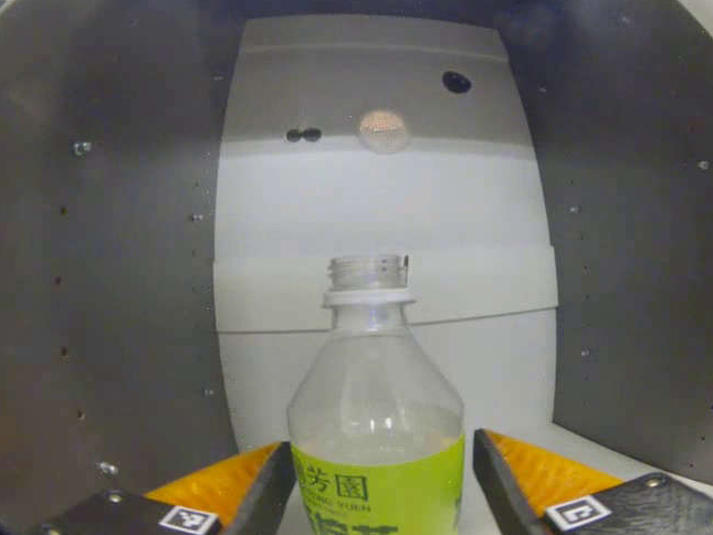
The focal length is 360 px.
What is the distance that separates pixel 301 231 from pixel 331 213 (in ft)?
0.122

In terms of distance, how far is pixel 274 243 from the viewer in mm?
355

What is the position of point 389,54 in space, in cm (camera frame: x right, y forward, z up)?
(4.0, 37.7, 31.0)

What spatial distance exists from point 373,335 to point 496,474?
77mm

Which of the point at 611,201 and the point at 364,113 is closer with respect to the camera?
the point at 611,201

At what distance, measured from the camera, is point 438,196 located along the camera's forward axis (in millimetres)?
373

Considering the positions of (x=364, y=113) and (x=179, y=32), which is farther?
(x=364, y=113)

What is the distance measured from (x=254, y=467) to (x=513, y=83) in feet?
1.740

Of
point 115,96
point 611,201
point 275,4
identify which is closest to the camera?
point 115,96

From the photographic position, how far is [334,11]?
0.346 meters

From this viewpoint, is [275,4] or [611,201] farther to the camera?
[275,4]

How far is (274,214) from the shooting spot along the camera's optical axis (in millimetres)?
356

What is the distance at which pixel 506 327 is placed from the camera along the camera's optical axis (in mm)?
372

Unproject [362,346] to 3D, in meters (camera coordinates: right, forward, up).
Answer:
(0.002, 0.122, -0.032)

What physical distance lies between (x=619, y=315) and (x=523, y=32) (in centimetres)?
40.4

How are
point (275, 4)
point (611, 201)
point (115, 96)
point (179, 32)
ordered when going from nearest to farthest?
point (115, 96), point (179, 32), point (611, 201), point (275, 4)

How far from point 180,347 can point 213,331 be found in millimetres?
85

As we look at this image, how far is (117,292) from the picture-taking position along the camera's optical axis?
0.165m

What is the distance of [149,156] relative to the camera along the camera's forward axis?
19.6cm

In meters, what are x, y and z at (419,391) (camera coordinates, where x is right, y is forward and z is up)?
(0.021, 0.113, -0.049)

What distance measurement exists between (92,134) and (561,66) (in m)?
0.424

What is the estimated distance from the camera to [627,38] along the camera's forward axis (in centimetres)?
16.9

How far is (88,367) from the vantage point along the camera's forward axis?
5.07 inches
